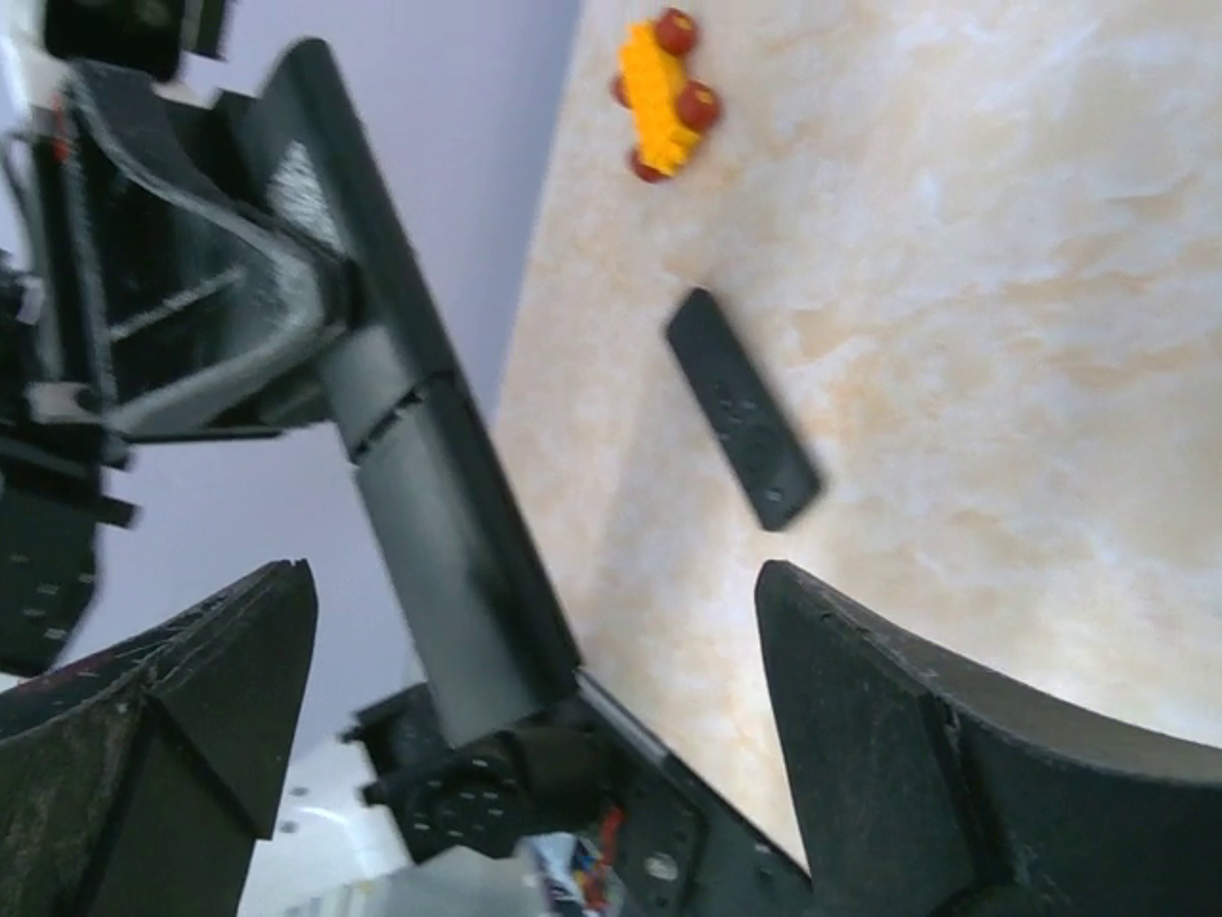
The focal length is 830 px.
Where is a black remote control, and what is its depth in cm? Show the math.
Location: (762, 447)
Edges: (710, 424), (771, 392)
Apparent size = sqrt((771 - 710)**2 + (424 - 392)**2) = 69 px
Physical size ~ 3.8 cm
Distance from the camera = focal length * physical size / apparent size = 830 * 3.8 / 69 = 45.7 cm
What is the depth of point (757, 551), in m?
0.428
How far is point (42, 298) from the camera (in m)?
0.218
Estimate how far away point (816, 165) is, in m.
0.420
